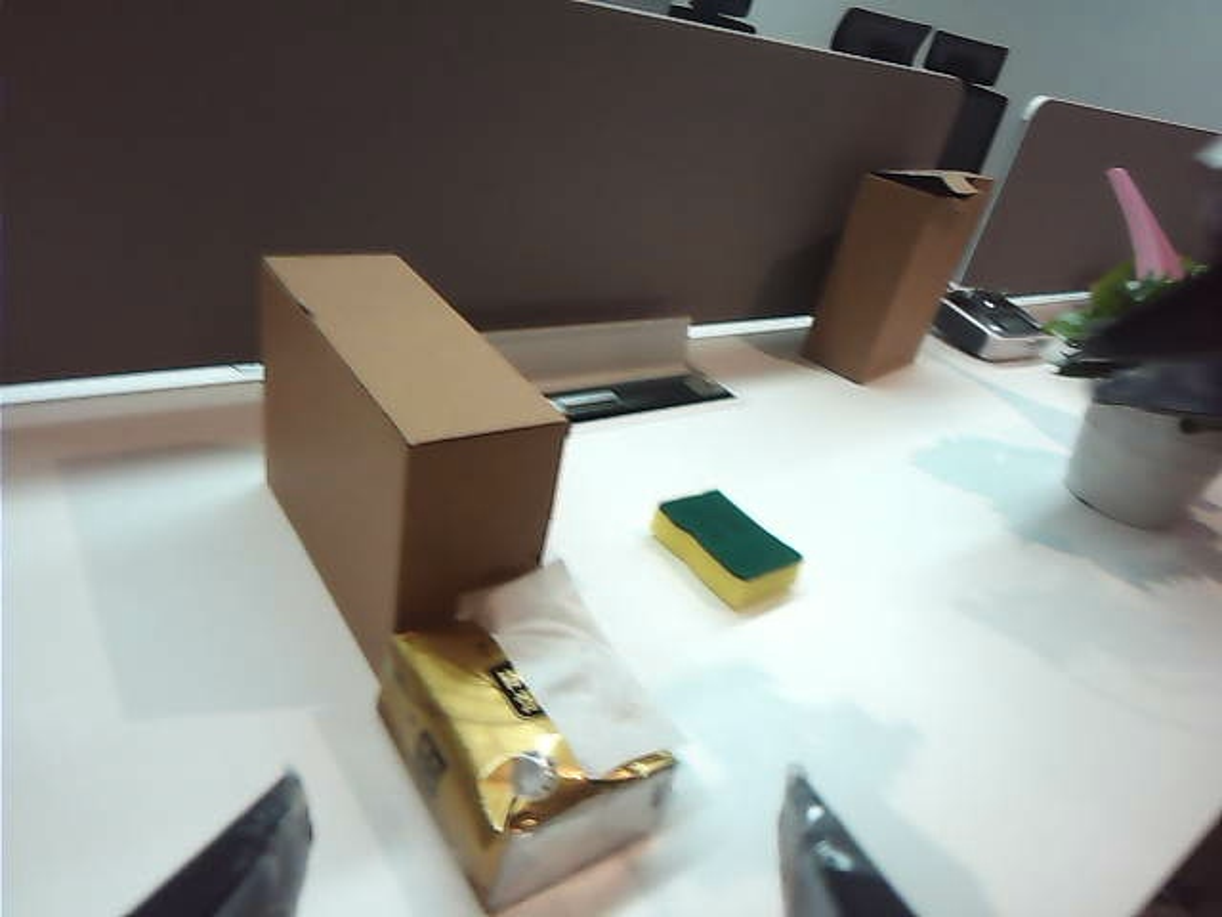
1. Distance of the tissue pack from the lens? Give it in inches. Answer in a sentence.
That's 15.8 inches.
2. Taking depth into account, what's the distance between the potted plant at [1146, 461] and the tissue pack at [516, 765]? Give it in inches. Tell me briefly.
Estimated: 29.4 inches.
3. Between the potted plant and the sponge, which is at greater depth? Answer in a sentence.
The potted plant is more distant.
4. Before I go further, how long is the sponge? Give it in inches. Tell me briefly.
About 4.6 inches.
